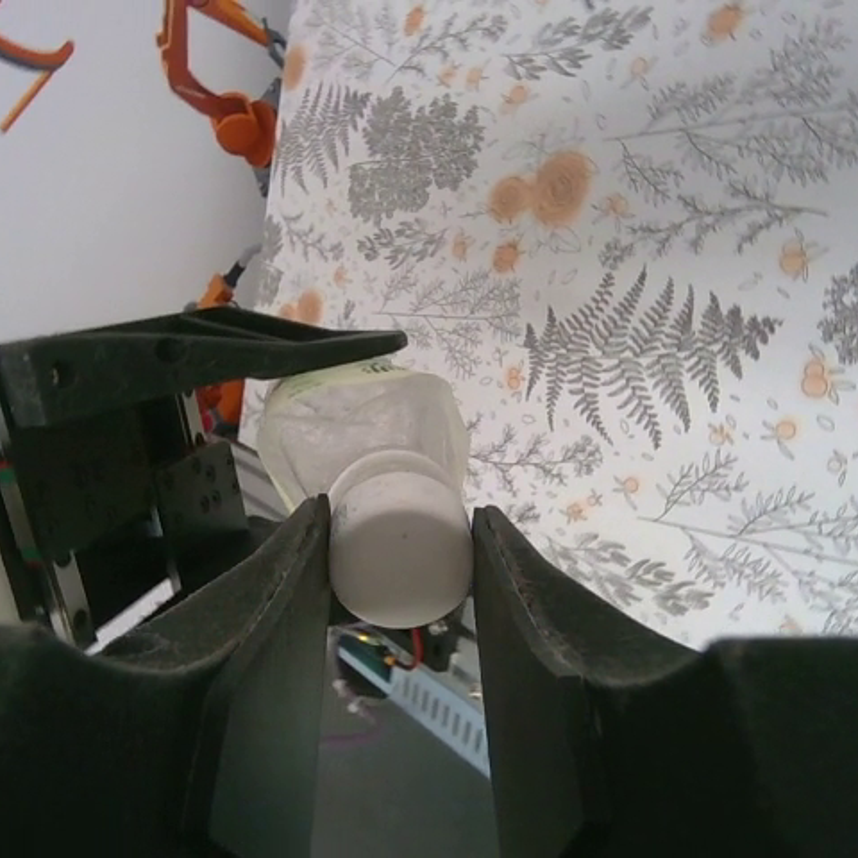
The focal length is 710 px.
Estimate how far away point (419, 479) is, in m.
0.14
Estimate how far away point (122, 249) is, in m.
0.69
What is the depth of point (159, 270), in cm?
71.7
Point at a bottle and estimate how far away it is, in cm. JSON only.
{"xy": [370, 437], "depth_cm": 16.7}
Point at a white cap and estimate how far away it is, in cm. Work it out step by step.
Pixel: (399, 531)
Opposite edges: (401, 451), (401, 628)
Size in the image = 628 - 451 = 177 px
Physical size ~ 3.6 cm
Depth = focal length * physical size / size in the image = 710 * 3.6 / 177 = 14.4 cm
